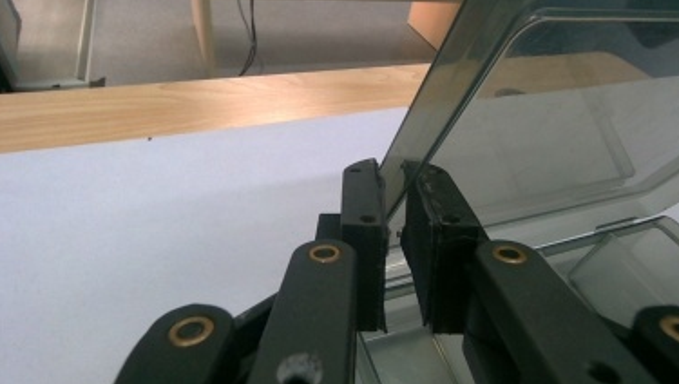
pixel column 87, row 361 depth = 0.164 m
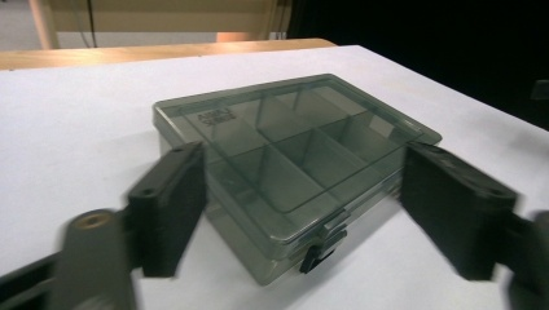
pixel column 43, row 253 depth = 0.143 m
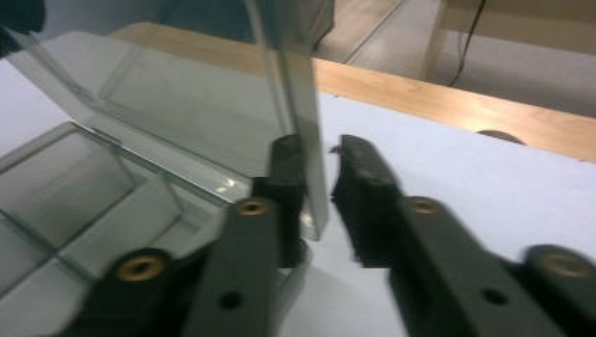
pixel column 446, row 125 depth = 0.265 m
